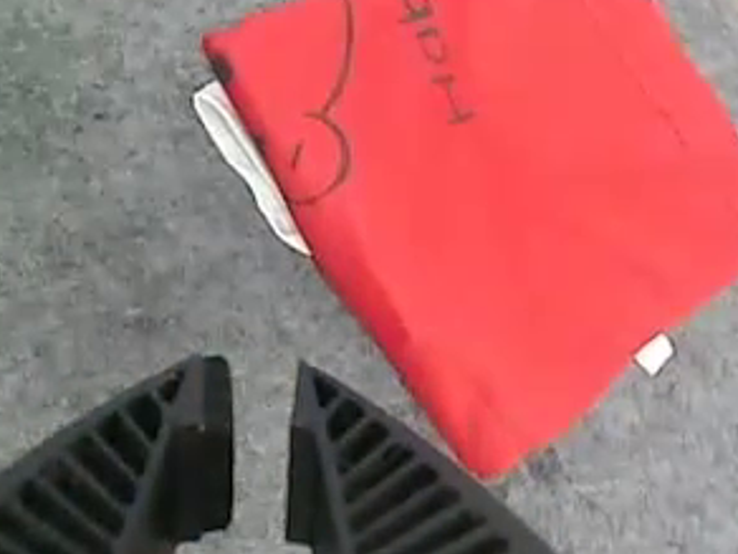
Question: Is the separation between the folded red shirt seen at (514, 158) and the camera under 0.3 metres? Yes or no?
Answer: no

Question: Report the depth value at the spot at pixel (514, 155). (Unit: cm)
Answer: about 35.4 centimetres

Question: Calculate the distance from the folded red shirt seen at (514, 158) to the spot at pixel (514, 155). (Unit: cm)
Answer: about 0.1 centimetres

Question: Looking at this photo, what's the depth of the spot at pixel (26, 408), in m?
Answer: about 0.287 metres

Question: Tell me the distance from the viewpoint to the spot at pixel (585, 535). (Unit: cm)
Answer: about 36.3 centimetres

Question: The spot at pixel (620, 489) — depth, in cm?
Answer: about 37.6 centimetres

